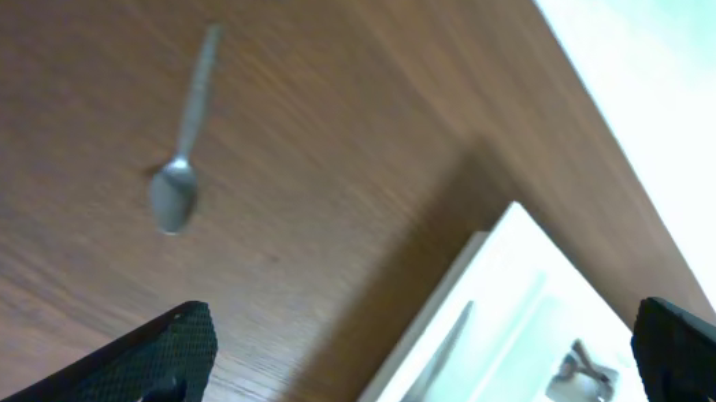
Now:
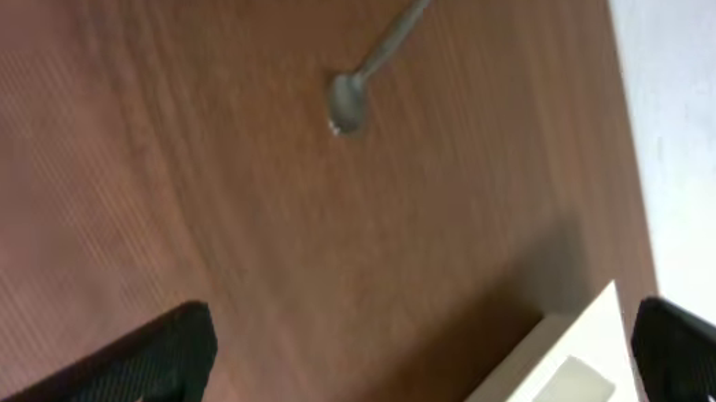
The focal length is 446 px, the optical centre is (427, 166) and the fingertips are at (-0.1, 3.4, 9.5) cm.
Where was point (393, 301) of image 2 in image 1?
[307, 295]
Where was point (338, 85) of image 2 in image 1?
[155, 186]
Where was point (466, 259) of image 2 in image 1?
[367, 234]
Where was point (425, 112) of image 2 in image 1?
[264, 145]
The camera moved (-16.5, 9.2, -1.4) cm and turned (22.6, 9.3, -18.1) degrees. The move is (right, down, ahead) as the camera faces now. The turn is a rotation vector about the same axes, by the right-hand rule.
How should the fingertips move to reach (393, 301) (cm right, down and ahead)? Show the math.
Same point in image 1: (307, 295)
Lens distortion: small
Without the rotation = (307, 295) rotated by (-22.6, -9.3, 18.1) degrees = (111, 464)
Disparity in x = 111 - 393 = -282 px
Pixels from centre = 111 - 427 = -316 px
Depth = (focal length * move right - pixels from centre * move ahead) / disparity = (446 * (-16.5) - (-316) * (-1.4)) / (-282) = (-7359 - 442.4) / (-282) = -7801.4 / (-282) = 27.7 cm
Right of the camera = (x - centre x) * depth / focal length = (393 - 427) * 27.7 / 446 = -2.1 cm
Down from the camera = (y - centre y) * depth / focal length = (301 - 166) * 27.7 / 446 = 8.4 cm
From the fingertips = (right, down, depth) - fingertips = (-2.1, 8.4, 27.7) - (-0.1, 3.4, 9.5) = (-2.0, 5.0, 18.2) cm
Would closing now pinch that exact spot? no
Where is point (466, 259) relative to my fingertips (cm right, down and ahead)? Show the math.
Same point in image 1: (367, 234)
Lens distortion: small
Without the rotation = (367, 234) rotated by (-22.6, -9.3, 18.1) degrees = (223, 400)
Disparity in x = 223 - 466 = -243 px
Pixels from centre = 223 - 427 = -204 px
Depth = (focal length * move right - pixels from centre * move ahead) / disparity = (446 * (-16.5) - (-204) * (-1.4)) / (-243) = (-7359 - 285.6) / (-243) = -7644.6 / (-243) = 31.5 cm
Right of the camera = (x - centre x) * depth / focal length = (466 - 427) * 31.5 / 446 = 2.8 cm
Down from the camera = (y - centre y) * depth / focal length = (259 - 166) * 31.5 / 446 = 6.6 cm
From the fingertips = (right, down, depth) - fingertips = (2.8, 6.6, 31.5) - (-0.1, 3.4, 9.5) = (2.9, 3.2, 22.0) cm
Would closing now pinch that exact spot? no
